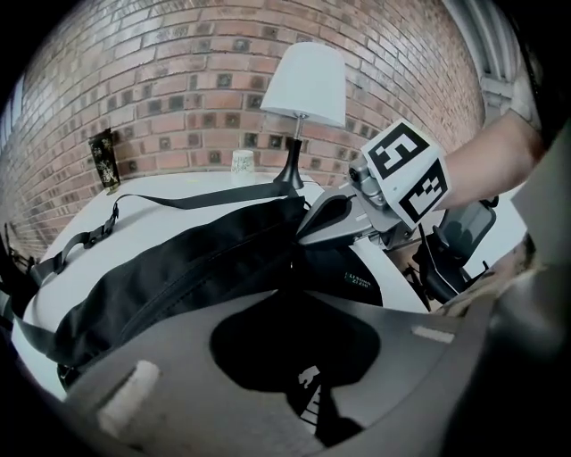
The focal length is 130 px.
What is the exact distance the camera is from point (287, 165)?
37.4 cm

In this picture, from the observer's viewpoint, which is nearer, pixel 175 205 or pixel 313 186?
pixel 175 205

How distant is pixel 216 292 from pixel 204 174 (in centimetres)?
42.8

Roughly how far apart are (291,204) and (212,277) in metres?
0.139

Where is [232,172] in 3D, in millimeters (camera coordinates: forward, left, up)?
(333, 146, 144)

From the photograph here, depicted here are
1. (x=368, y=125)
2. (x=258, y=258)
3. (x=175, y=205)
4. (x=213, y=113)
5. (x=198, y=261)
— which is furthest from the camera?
(x=368, y=125)

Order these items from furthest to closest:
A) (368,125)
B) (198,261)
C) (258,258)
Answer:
(368,125) → (258,258) → (198,261)

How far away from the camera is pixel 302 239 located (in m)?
0.185

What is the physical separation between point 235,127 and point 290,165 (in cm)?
21.7

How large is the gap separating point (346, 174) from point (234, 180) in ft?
1.596

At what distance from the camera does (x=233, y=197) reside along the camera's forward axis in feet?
0.928

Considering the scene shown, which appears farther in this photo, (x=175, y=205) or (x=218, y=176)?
(x=218, y=176)

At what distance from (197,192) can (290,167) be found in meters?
0.260

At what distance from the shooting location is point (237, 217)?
0.132 m

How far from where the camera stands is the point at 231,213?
5.17 inches

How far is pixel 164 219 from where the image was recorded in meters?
0.203

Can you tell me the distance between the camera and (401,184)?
0.087 meters

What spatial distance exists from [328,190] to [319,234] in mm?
71

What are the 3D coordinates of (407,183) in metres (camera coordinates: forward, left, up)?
(0.082, -0.094, 0.034)

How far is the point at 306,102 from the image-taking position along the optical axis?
205mm

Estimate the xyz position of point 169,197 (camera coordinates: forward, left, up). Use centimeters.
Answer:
(26.1, 28.1, 6.9)

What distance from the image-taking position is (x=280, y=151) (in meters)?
0.438

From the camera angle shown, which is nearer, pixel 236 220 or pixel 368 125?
pixel 236 220
